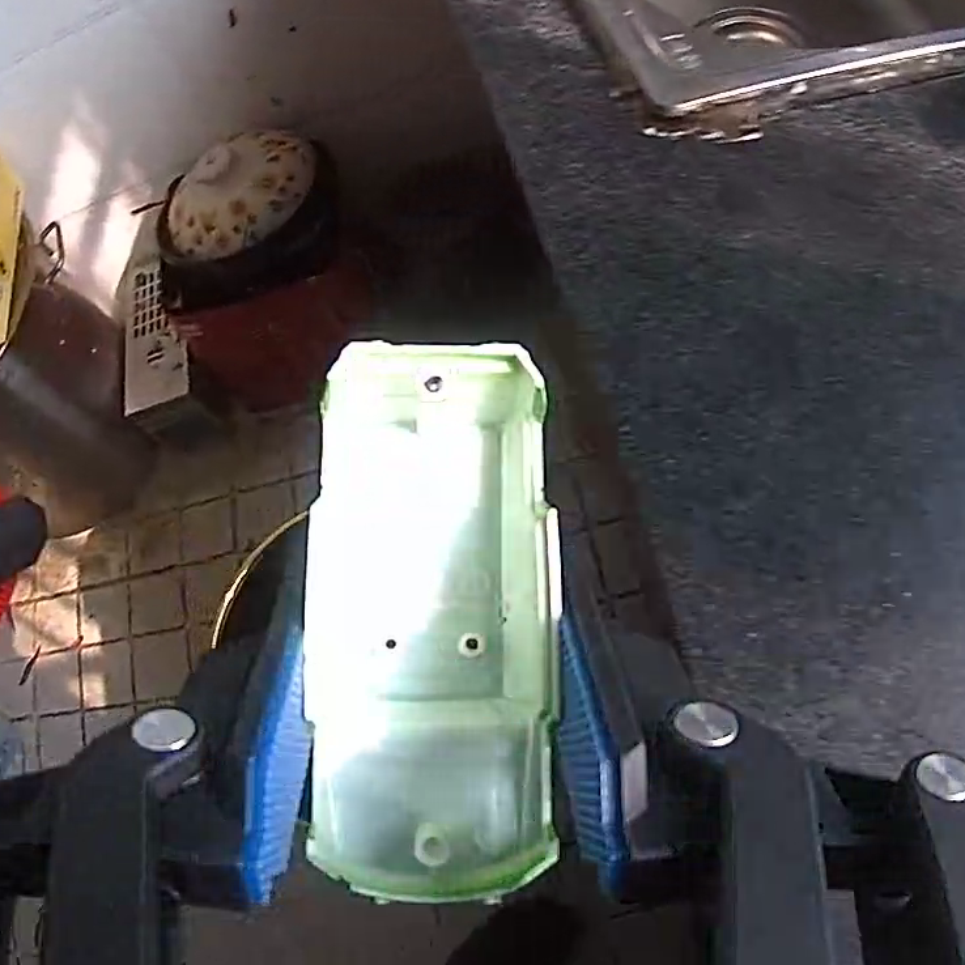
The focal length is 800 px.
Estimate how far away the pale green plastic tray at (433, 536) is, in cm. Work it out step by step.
Actual size ≈ 3.2 cm
Opposite edges: (306, 622), (556, 624)
Size in pixels = sqrt((556 - 306)^2 + (624 - 622)^2) = 250 px
Distance = focal length * actual size / size in pixels = 800 * 3.2 / 250 = 10.2 cm
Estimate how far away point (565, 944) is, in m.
0.77
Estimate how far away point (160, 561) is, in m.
1.18
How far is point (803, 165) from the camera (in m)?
0.30
